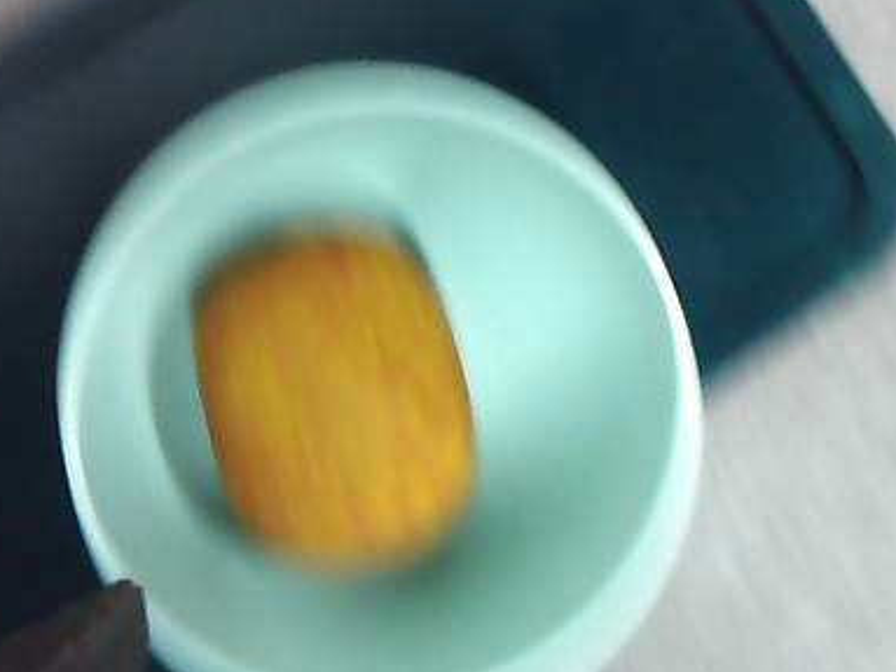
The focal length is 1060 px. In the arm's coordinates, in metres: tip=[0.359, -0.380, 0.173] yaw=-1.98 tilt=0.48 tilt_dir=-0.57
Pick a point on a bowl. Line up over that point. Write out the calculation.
Bowl: at (429, 656)
Going straight down, the gripper lands at: (507, 536)
Error right in the picture ≈ -0.017 m
Error up in the picture ≈ -0.024 m
Picture right, in the arm's axes = (cos(yaw), sin(yaw)) = (cos(-1.98), sin(-1.98)) = (-0.398, -0.917)
Picture up, in the arm's axes = (-sin(yaw), cos(yaw)) = (0.917, -0.398)
Move = error right × picture right + error up × picture up = -0.017 × (-0.398, -0.917) + (-0.024) × (0.917, -0.398) = (-0.015, 0.025) m
Target = tip + move = (0.359, -0.380) + (-0.015, 0.025) = (0.344, -0.355) m
Distance to move = √((-0.015)² + 0.025²) = 0.029 m
Lined up to begin with (within 0.02 m)? 0.029 ≥ 0.02, so no
